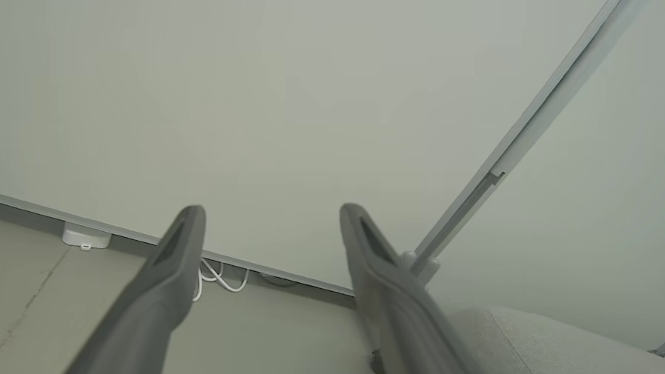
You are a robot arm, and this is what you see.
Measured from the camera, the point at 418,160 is 793 mm away.
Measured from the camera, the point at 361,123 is 719 mm away.
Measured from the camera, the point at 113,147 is 625 mm away.
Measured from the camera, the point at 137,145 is 635 mm away.
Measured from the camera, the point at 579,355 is 593 mm away.
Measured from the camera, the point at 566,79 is 778 mm away.
